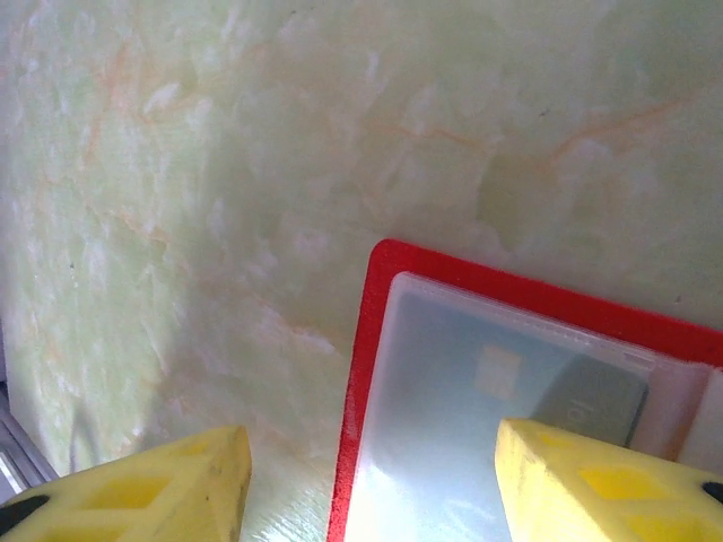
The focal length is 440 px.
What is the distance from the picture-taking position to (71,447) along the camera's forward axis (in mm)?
313

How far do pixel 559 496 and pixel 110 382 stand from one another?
259 millimetres

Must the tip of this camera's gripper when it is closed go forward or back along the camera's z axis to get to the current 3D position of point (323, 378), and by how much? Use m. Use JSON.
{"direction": "forward", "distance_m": 0.047}

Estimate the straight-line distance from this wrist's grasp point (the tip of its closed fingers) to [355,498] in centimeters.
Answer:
4.8

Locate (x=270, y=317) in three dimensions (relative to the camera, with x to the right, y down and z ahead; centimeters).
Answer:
(-3.3, 1.6, 15.3)

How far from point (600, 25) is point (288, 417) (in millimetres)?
140

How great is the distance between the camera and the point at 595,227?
0.087 metres

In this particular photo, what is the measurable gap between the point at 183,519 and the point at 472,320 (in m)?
0.067

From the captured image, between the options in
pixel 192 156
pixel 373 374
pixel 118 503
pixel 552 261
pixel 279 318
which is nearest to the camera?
pixel 118 503

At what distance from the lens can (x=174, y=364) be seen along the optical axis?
0.658ft

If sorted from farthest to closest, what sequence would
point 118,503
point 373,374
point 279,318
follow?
point 279,318, point 373,374, point 118,503

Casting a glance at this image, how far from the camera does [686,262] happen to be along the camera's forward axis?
7.8 cm

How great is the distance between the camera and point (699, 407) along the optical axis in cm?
7.5

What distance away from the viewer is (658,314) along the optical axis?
0.266 ft

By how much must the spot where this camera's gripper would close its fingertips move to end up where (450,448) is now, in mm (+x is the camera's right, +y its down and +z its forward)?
(19, 6, 12)

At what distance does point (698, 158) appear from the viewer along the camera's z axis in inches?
2.97

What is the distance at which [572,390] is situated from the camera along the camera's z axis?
8.6 centimetres

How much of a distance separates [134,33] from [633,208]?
20.6cm

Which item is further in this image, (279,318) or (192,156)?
(192,156)

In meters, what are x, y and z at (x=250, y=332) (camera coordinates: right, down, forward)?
(-0.042, 0.022, 0.161)

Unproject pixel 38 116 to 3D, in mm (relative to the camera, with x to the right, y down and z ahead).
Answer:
(-206, -98, 275)

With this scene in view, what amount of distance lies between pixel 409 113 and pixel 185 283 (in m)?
0.124

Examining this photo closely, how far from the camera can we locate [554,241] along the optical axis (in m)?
0.092

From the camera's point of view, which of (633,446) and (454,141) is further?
(454,141)

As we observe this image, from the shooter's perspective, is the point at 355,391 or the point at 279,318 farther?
the point at 279,318

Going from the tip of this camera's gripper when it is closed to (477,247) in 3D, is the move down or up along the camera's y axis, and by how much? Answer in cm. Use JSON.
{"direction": "up", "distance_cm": 4.2}
